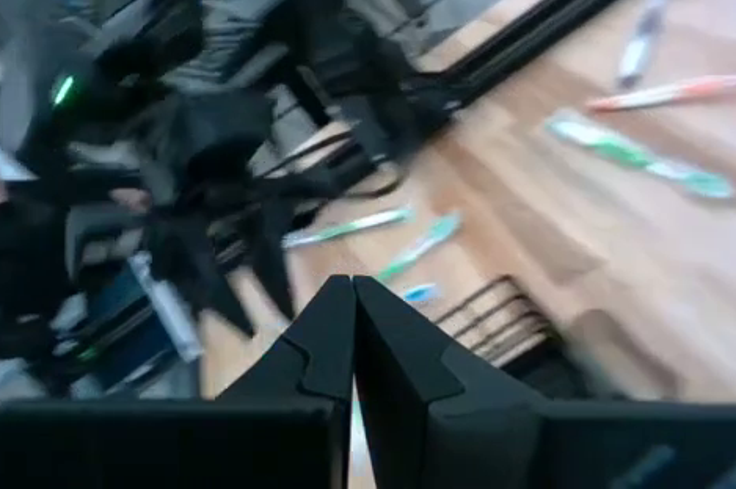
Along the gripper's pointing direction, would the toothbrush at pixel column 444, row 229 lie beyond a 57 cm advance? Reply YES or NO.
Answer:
NO
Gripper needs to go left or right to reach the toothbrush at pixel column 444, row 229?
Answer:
right
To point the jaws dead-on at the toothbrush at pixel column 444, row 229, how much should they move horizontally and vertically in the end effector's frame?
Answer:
right by 13.0 cm and down by 14.3 cm
